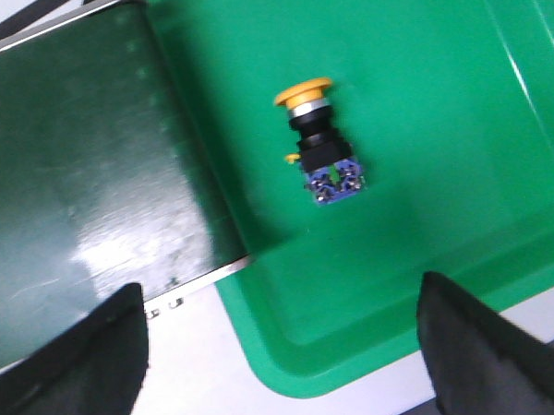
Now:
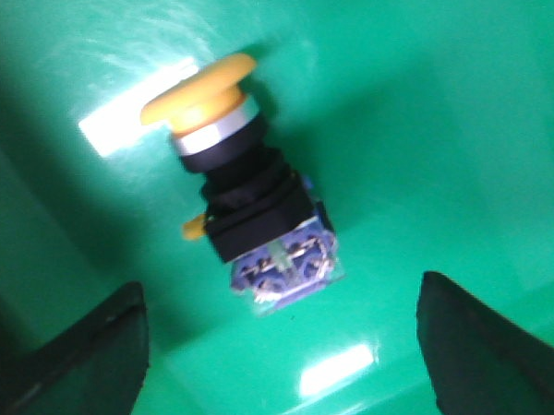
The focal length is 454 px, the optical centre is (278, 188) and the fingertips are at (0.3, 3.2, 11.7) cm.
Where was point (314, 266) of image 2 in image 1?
[350, 184]
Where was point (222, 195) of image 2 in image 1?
[308, 138]
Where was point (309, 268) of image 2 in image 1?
[348, 185]
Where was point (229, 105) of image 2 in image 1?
[316, 97]
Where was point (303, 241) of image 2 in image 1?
[346, 168]
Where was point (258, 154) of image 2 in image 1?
[325, 124]
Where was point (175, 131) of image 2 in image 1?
[290, 107]
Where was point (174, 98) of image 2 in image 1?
[294, 89]
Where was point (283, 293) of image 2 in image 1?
[333, 196]
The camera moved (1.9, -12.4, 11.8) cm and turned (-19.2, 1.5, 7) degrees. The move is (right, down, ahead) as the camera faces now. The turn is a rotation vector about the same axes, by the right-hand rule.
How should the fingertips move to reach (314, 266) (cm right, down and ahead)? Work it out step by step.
Match in image 1: (350, 184)
Lens distortion: small
Without the rotation = (350, 184) rotated by (19.2, -1.5, -7) degrees = (331, 17)
Shift in y = 17 − 266 = -249 px
Pixels from centre = 17 − 188 = -171 px
Depth = (focal length × move down − pixels from centre × move ahead) / shift = (454 × (-12.4) − (-171) × 11.8) / (-249) = (-5629.6 − (-2017.8)) / (-249) = -3611.8 / (-249) = 14.5 cm
Right of the camera = (x − centre x) × depth / focal length = (314 − 278) × 14.5 / 454 = 1.1 cm
Down from the camera = (y − centre y) × depth / focal length = (266 − 188) × 14.5 / 454 = 2.5 cm
From the fingertips = (right, down, depth) − fingertips = (1.1, 2.5, 14.5) − (0.3, 3.2, 11.7) = (0.8, -0.7, 2.8) cm
Between the fingers? no
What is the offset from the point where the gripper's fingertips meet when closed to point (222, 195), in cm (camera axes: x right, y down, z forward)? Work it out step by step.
Match in image 1: (308, 138)
Lens distortion: small
Without the rotation = (308, 138) rotated by (19.2, -1.5, -7) degrees = (281, -31)
Shift in y = -31 − 195 = -226 px
Pixels from centre = -31 − 188 = -219 px
Depth = (focal length × move down − pixels from centre × move ahead) / shift = (454 × (-12.4) − (-219) × 11.8) / (-226) = (-5629.6 − (-2584.2)) / (-226) = -3045.4 / (-226) = 13.5 cm
Right of the camera = (x − centre x) × depth / focal length = (222 − 278) × 13.5 / 454 = -1.7 cm
Down from the camera = (y − centre y) × depth / focal length = (195 − 188) × 13.5 / 454 = 0.2 cm
From the fingertips = (right, down, depth) − fingertips = (-1.7, 0.2, 13.5) − (0.3, 3.2, 11.7) = (-2.0, -3.0, 1.8) cm
Between the fingers? no
